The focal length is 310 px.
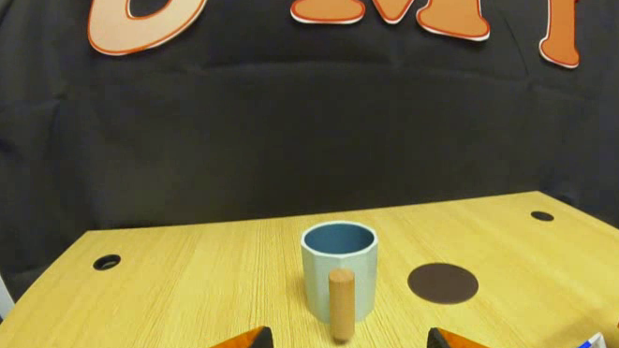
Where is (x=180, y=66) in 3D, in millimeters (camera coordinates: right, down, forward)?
(-230, -218, 465)

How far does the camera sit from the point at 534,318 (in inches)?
9.45

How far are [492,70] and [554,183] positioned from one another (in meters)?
0.400

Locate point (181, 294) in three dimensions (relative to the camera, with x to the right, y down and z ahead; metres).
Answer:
(-0.188, 0.186, 0.366)

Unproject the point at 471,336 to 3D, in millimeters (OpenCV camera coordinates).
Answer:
(170, 195, 241)

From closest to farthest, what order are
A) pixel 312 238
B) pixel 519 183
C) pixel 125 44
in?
pixel 312 238, pixel 125 44, pixel 519 183

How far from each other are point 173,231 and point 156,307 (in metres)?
0.248

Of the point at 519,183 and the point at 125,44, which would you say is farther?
the point at 519,183

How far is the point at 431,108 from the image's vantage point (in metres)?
0.514

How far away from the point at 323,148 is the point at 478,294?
0.373m

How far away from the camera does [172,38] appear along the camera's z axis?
44.2 centimetres

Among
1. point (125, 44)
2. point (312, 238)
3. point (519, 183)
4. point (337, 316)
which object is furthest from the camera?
point (519, 183)

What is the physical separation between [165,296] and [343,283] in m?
0.281

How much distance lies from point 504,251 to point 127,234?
2.391 ft

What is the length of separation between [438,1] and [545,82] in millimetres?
318

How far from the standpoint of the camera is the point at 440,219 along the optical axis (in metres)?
0.529

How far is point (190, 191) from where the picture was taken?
554mm

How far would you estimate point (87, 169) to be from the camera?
1.698 feet

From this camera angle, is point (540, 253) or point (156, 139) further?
point (156, 139)

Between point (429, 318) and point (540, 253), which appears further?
point (540, 253)

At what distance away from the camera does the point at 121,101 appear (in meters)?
0.477

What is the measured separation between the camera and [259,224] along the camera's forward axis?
0.578 meters

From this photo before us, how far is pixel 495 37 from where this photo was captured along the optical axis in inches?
17.72
